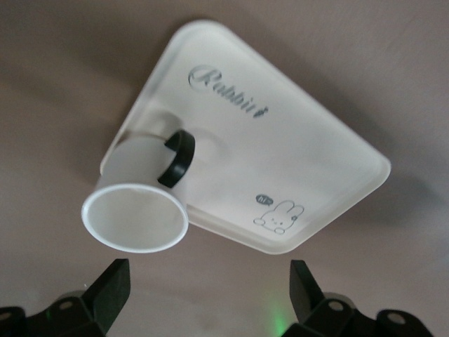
Query: Please report the left/right offset of the cup @ [135, 213] from the gripper. [inches] A rough figure will do.
Result: To be in line with the cup @ [135, 213], the fingertips should slide 4 inches to the left.
Query: How much reach is still needed along the approach axis to get level with the cup @ [135, 213], in inches? A rough figure will do.
Result: Along where the gripper points, the separation between its tips and the cup @ [135, 213] is 5 inches.
